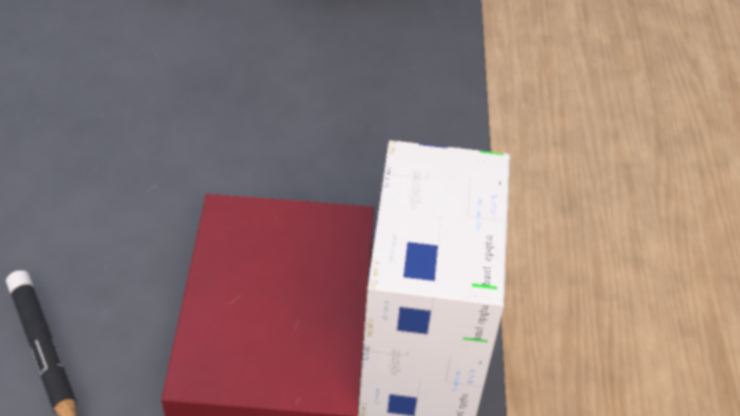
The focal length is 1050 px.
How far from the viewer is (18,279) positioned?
2.188 feet

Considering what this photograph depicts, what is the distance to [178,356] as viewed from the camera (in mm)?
608

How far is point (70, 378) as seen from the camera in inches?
25.25

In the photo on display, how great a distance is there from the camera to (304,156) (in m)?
0.761

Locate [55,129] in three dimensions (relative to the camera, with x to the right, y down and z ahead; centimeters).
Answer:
(-23.2, -5.8, 76.7)

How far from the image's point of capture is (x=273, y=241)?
0.662 metres

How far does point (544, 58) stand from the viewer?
2.013 metres

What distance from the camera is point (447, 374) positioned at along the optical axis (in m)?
0.545

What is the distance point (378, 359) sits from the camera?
21.33 inches

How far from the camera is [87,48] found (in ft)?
2.698

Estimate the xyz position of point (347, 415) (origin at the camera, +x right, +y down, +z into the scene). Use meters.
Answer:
(-0.013, 0.116, 0.591)

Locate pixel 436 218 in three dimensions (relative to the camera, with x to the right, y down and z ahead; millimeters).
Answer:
(33, 5, 521)
